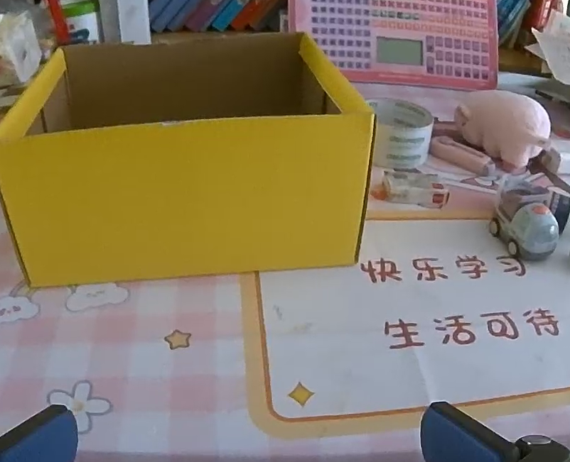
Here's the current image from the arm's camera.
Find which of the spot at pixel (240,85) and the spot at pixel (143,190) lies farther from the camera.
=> The spot at pixel (240,85).
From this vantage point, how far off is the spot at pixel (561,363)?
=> ~31.3 cm.
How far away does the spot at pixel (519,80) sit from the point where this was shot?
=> ~77.7 cm.
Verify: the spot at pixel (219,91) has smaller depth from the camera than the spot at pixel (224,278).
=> No.
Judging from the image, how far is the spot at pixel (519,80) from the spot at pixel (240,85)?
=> ~51.7 cm.
